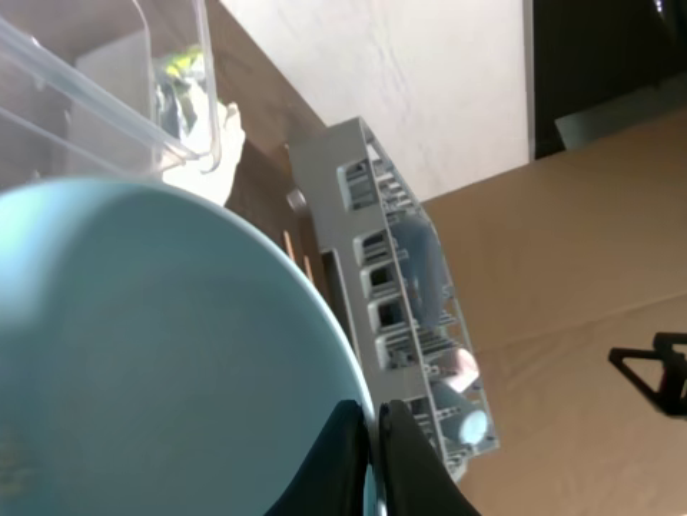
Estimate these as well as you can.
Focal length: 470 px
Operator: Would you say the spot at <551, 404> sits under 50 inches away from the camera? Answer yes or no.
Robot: Yes
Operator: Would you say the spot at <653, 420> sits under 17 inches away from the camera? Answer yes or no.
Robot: No
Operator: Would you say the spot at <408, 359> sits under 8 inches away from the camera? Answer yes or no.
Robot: No
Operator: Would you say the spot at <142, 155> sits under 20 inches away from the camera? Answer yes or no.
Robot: Yes
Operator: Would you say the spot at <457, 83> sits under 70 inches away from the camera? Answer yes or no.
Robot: Yes
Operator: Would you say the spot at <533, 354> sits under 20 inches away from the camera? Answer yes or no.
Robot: No
